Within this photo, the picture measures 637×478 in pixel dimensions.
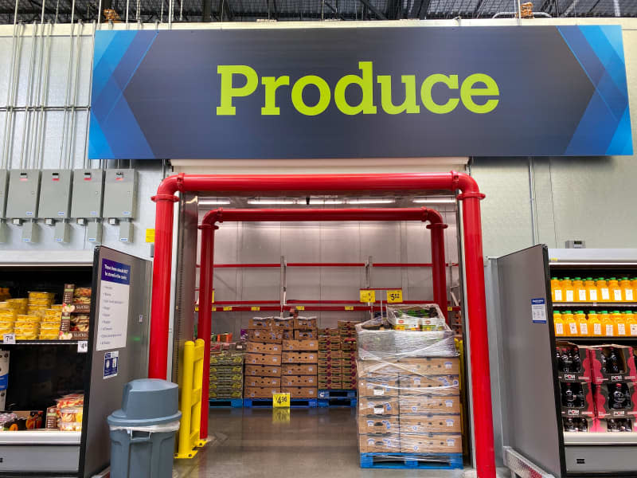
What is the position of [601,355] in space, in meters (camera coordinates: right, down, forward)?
(2.92, 1.20, 4.43)

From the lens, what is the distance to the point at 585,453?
4.14 meters

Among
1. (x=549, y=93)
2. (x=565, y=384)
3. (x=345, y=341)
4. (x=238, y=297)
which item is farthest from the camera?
(x=238, y=297)

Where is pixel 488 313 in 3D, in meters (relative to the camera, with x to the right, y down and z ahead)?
(1.95, 0.86, 4.93)

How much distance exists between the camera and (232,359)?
29.3 ft

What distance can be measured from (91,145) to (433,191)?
419 centimetres

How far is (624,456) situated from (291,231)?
31.3ft

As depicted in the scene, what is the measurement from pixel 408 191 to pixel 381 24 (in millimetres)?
2280

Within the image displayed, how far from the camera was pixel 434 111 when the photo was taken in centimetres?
520

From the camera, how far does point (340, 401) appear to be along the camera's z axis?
9.16 metres

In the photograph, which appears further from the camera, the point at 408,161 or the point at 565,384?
the point at 408,161

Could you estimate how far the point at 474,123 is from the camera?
17.0 ft

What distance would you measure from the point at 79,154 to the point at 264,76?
2.55 meters

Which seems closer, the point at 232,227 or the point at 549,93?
the point at 549,93

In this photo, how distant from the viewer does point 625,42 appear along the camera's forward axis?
18.4 feet

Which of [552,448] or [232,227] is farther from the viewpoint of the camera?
[232,227]

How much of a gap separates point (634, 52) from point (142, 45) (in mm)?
6303

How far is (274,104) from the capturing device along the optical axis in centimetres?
527

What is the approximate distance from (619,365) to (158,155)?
5646 mm

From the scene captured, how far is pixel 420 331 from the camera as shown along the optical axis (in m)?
5.23

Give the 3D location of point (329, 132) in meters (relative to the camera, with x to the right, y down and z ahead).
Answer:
(0.13, -1.30, 5.23)

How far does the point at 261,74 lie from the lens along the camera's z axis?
210 inches

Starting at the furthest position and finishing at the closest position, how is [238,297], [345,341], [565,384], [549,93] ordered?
1. [238,297]
2. [345,341]
3. [549,93]
4. [565,384]
